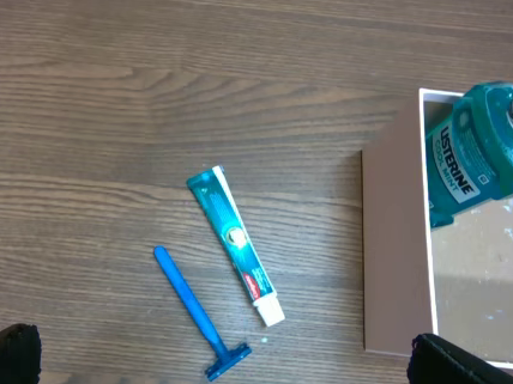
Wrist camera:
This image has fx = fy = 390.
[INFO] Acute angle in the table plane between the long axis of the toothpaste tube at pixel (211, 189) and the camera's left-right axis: 61 deg
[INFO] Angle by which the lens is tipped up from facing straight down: 22 deg
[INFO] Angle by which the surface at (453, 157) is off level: 85 deg
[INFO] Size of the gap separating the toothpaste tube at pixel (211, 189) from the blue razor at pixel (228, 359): 0.9 in
